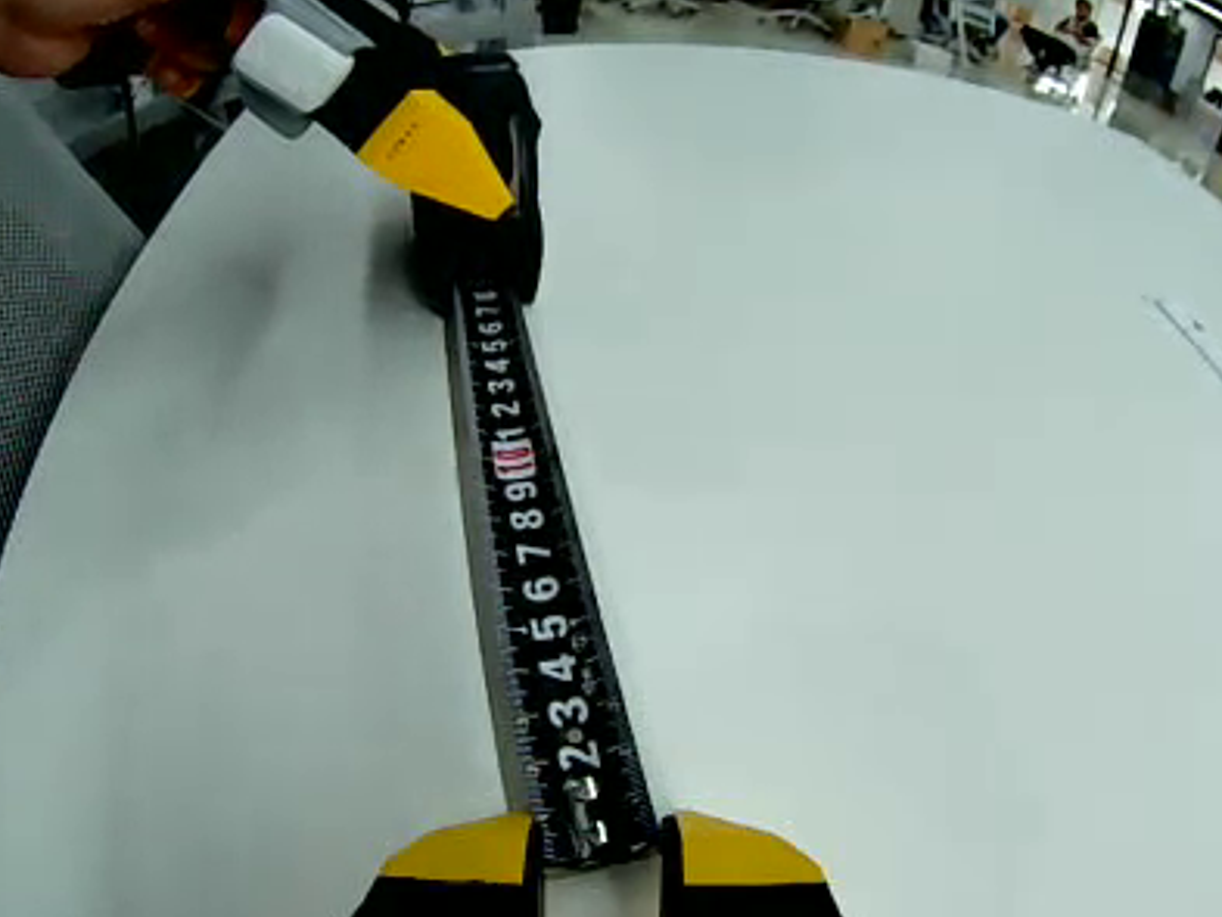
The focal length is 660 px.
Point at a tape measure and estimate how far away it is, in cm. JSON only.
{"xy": [551, 679], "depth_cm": 13.0}
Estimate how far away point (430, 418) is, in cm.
19.6
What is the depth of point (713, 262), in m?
0.258
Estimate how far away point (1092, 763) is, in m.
0.130
